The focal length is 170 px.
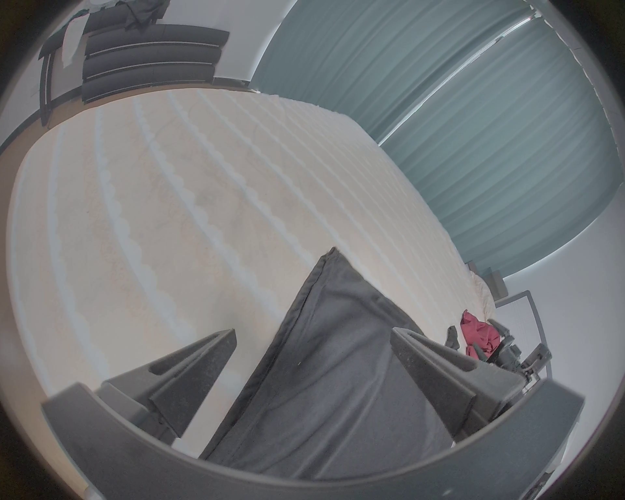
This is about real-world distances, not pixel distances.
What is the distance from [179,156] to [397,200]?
2.095 feet

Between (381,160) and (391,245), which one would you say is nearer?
(391,245)

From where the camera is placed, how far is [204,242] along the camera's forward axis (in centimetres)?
15.3

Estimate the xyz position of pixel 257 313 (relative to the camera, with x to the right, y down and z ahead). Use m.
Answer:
(-0.052, 0.061, 0.152)

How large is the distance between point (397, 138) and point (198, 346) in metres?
1.58

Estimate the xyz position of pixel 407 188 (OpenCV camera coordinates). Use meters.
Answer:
(0.506, -0.324, 0.794)

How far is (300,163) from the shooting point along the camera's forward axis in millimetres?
316

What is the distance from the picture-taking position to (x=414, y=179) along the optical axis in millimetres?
1216

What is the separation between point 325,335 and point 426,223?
76.7 cm

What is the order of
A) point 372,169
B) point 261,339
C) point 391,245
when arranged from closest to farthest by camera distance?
point 261,339
point 391,245
point 372,169

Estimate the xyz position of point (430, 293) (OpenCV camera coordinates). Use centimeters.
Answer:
(32.0, 11.9, 39.1)

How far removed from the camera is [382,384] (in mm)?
181

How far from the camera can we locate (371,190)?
17.97 inches

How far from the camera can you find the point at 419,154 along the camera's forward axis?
1091 millimetres

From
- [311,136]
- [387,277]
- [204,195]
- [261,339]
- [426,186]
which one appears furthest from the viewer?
[426,186]

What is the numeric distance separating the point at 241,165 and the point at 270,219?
0.10 metres

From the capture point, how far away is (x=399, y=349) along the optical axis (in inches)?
2.93

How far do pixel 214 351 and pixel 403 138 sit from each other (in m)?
1.58

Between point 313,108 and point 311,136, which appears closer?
point 311,136

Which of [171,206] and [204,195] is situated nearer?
[171,206]

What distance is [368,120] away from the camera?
1.13 m

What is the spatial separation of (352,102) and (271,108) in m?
1.17

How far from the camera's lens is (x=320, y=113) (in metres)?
0.62
